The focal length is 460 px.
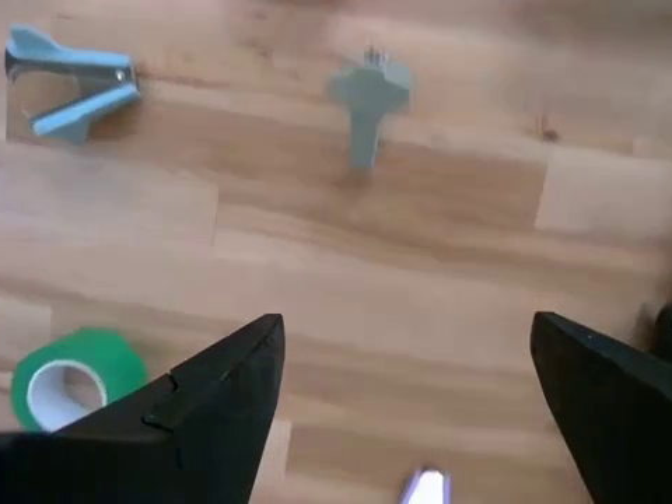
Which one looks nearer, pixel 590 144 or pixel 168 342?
pixel 590 144

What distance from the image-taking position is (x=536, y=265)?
235mm

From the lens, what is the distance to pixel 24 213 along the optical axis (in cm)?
26.4

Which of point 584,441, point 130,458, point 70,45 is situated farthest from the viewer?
point 70,45

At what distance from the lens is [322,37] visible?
234 millimetres

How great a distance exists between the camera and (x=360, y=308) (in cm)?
25.0

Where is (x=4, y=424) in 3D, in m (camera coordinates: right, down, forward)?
(-0.196, 0.103, 0.283)

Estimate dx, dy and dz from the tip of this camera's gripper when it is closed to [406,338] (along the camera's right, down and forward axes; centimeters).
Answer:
(2.0, 2.9, 14.1)

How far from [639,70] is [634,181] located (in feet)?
0.182

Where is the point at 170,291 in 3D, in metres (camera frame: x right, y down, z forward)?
(-0.092, 0.022, 0.261)

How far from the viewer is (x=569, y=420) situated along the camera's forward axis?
0.284 feet

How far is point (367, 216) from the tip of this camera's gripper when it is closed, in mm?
139

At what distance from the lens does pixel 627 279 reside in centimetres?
23.2

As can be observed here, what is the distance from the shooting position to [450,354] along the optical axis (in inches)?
9.73

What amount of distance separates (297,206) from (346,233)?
0.030 metres

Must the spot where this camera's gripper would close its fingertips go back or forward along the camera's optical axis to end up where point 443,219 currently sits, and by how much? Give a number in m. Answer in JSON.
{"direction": "forward", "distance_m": 0.129}

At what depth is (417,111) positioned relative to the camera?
0.757 ft

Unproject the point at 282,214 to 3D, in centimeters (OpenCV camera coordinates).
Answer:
(-2.8, -2.0, 24.8)

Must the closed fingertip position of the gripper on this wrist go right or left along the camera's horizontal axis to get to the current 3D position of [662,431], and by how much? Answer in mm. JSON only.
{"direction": "right", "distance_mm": 28}

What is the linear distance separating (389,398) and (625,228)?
0.519 ft

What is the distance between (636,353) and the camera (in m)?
0.077

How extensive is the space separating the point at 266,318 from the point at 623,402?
7.2 centimetres

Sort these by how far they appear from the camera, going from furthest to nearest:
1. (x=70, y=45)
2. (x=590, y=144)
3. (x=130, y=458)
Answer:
(x=70, y=45) → (x=590, y=144) → (x=130, y=458)

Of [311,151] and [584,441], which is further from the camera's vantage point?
[311,151]

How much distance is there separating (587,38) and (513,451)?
22.6 centimetres

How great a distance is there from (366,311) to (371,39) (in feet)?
0.469
